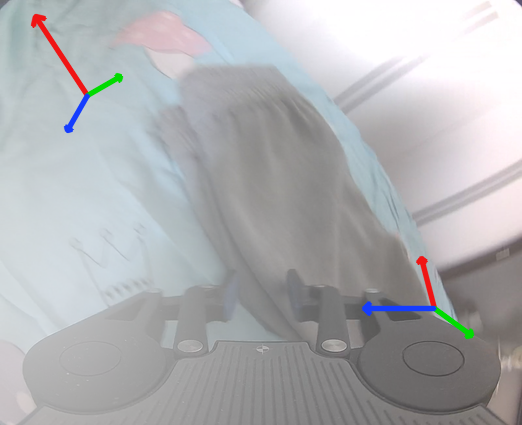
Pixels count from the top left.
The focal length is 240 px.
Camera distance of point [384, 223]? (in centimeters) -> 41
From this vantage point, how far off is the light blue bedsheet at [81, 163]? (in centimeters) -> 13
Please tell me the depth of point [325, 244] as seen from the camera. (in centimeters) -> 22
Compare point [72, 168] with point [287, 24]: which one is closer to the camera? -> point [72, 168]
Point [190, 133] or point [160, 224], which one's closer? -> point [160, 224]
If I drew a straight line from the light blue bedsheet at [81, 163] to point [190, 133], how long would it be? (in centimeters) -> 9
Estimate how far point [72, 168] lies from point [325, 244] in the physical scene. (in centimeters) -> 21
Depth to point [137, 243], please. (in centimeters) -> 14
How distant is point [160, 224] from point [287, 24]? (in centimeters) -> 138
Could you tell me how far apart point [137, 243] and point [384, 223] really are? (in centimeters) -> 41
